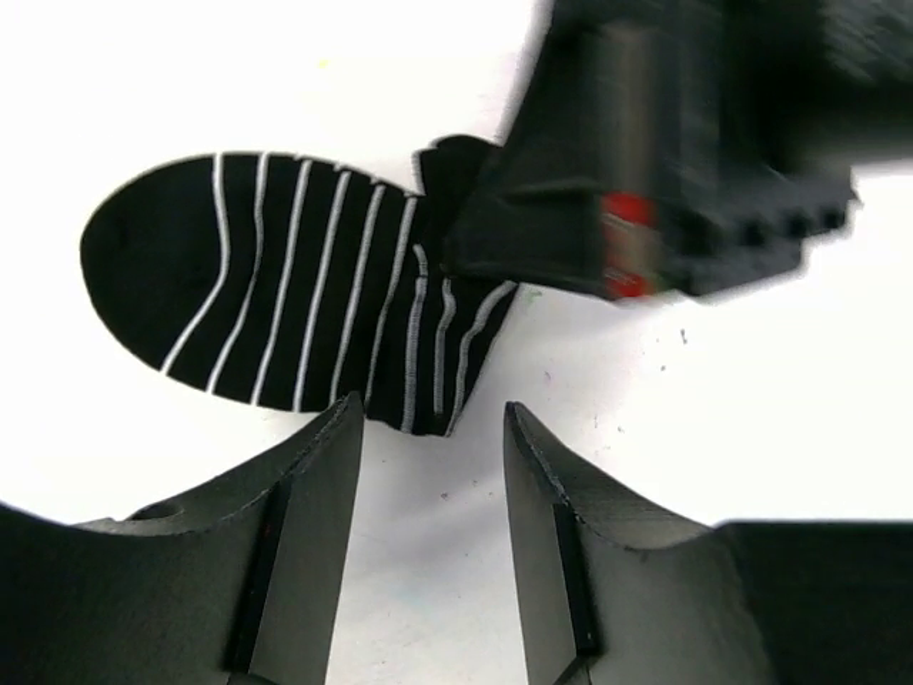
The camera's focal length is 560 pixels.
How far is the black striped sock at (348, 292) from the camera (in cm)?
17.7
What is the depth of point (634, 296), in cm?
10.5
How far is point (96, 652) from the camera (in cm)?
4.6
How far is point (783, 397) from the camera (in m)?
0.243
